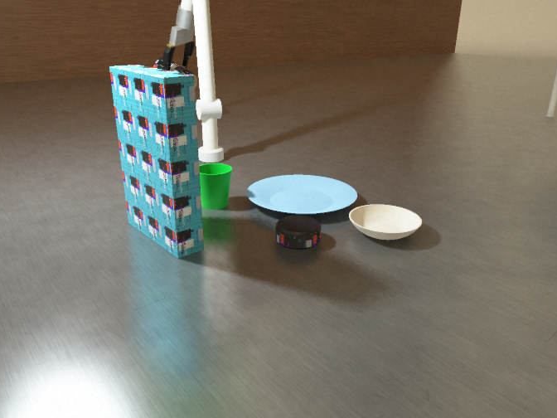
camera to the bowl at (385, 221) distance pls
=> 38.1 in
camera to pixel (382, 170) distance pls
=> 51.3 in
camera to the plate at (302, 194) distance pls
=> 43.8 in
camera to the can at (297, 232) distance pls
=> 33.4 in
camera to the box at (159, 155) distance pls
=> 30.8 in
camera to pixel (268, 205) distance pls
=> 40.8 in
how far away is pixel (308, 381) from the camera in this shot
=> 21.7 in
